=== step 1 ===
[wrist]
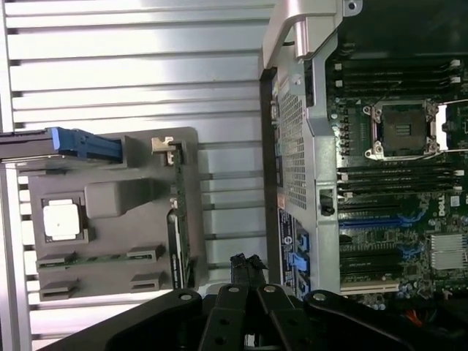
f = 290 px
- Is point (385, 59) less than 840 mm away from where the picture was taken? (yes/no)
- Yes.
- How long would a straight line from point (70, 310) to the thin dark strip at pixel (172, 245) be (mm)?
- About 203 mm.
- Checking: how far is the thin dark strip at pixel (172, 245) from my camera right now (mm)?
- About 298 mm from the camera.
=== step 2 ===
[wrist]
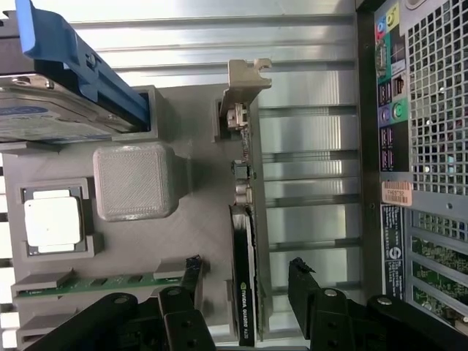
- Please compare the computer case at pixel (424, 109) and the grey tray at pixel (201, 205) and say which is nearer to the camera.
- The computer case.
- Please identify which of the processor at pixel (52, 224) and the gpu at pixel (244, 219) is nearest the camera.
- It's the gpu.
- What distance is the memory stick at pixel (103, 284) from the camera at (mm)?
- Roughly 229 mm from the viewpoint.
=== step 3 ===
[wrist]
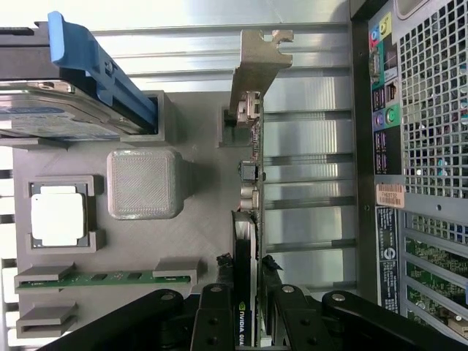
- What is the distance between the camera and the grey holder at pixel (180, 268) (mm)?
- About 238 mm.
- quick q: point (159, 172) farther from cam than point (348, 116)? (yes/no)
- No.
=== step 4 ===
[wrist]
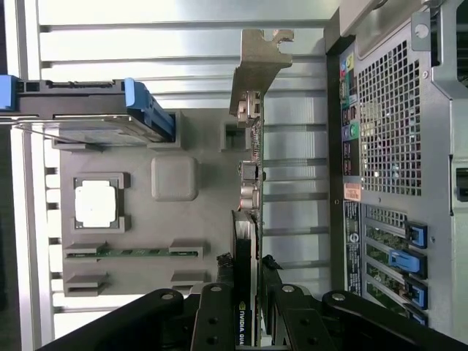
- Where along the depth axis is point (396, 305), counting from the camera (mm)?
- About 246 mm.
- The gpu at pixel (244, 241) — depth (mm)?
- Approximately 139 mm.
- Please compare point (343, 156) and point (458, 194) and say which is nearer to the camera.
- Point (458, 194) is closer to the camera.
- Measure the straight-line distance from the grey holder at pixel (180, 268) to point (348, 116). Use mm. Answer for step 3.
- About 200 mm.
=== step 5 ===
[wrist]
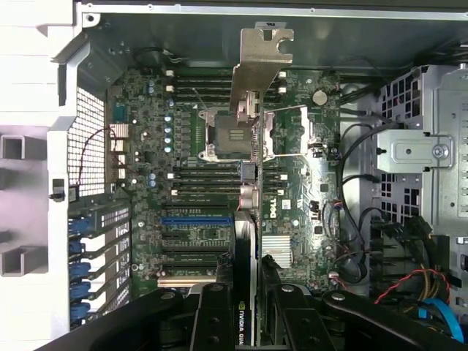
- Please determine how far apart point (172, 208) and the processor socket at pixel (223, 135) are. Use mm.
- Somewhere around 120 mm.
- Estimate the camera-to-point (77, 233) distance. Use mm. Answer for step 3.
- 235 mm, roughly.
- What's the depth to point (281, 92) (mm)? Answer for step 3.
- That's 261 mm.
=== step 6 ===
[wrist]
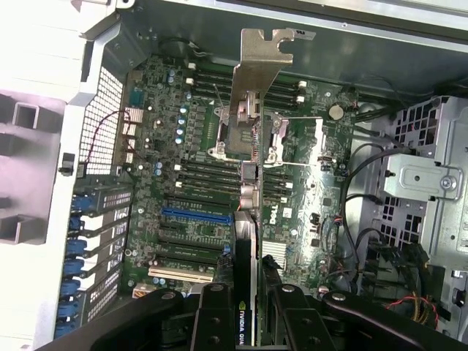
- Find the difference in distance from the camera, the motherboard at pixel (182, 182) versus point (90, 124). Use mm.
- Close to 123 mm.
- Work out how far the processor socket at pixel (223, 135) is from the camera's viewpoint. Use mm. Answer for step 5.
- The processor socket at pixel (223, 135) sits about 389 mm away.
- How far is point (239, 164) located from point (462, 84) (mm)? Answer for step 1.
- Just about 305 mm.
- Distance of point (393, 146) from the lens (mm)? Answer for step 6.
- Estimated at 402 mm.
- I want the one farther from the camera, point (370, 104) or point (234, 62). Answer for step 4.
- Looks like point (234, 62).
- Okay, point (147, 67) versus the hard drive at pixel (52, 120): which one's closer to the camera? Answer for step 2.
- The hard drive at pixel (52, 120) sits closer.
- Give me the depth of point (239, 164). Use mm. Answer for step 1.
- 379 mm from the camera.
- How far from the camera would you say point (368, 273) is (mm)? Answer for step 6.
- Roughly 344 mm from the viewpoint.
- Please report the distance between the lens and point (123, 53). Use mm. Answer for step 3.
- I'd estimate 258 mm.
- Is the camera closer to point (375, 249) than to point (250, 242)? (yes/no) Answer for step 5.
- No.
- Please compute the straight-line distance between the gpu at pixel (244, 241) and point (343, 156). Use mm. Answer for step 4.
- roughly 214 mm
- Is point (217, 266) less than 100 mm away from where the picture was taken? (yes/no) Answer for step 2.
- No.
